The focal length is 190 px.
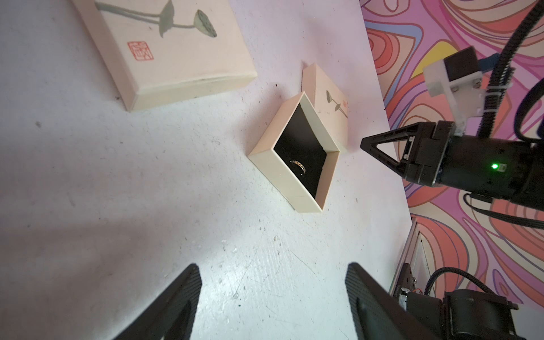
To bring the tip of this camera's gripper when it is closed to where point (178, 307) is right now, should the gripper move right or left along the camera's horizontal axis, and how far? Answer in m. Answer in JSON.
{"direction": "left", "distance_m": 0.037}

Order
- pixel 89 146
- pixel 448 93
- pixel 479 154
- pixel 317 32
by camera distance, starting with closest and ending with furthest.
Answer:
pixel 89 146 → pixel 479 154 → pixel 448 93 → pixel 317 32

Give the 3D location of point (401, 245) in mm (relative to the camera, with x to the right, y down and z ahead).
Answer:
(309, 175, 456)

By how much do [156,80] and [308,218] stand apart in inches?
7.50

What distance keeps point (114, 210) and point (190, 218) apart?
43 millimetres

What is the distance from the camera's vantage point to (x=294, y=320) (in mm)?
185

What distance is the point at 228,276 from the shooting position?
0.477ft

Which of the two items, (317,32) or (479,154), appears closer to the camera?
(479,154)

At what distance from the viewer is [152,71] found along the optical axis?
0.095 metres

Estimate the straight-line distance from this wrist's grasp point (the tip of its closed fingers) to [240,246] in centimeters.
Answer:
6.8

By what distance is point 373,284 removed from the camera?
0.077 m

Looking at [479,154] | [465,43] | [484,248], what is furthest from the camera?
[484,248]

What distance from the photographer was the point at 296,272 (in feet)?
0.644

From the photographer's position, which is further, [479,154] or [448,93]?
[448,93]

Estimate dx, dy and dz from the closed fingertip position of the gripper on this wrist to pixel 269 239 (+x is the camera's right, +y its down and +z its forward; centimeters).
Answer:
(-0.4, 1.3, 8.3)

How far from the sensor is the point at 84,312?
0.092m

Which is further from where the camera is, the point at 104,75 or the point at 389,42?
the point at 389,42

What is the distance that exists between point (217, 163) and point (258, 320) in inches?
4.97

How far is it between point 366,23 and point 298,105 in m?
0.565

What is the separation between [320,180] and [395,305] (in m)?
0.154

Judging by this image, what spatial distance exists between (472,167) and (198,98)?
277mm

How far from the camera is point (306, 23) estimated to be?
11.63 inches

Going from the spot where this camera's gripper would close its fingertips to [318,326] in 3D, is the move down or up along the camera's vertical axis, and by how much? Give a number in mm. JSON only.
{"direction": "down", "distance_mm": 112}

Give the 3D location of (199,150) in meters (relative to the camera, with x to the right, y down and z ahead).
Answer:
(-0.056, -0.012, 0.145)

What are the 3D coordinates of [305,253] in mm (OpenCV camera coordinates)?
(36, 89, 210)

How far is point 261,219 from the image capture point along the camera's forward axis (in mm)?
176

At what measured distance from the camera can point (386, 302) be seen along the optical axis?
0.224ft
